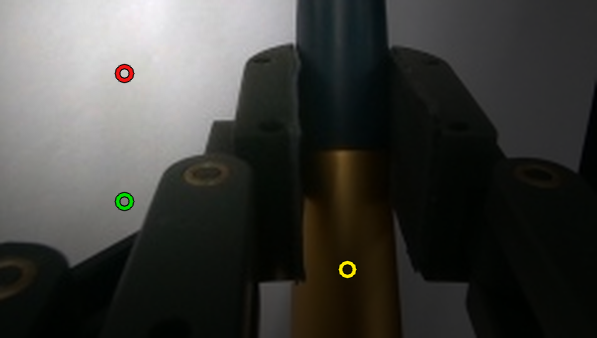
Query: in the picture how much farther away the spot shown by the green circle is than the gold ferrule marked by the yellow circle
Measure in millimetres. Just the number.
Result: 71
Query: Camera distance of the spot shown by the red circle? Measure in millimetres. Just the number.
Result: 166
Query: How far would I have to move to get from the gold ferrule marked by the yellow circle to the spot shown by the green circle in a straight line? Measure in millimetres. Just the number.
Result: 93
